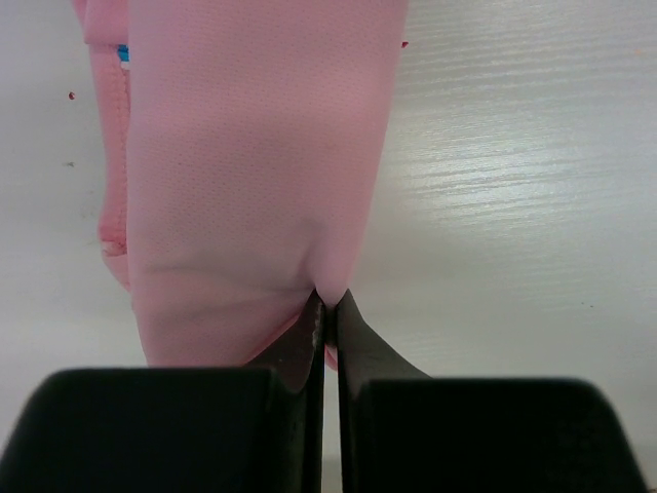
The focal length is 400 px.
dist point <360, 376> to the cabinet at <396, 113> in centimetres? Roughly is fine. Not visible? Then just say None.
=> None
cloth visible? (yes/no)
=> Yes.
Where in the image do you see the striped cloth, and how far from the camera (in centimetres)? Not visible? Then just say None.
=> None
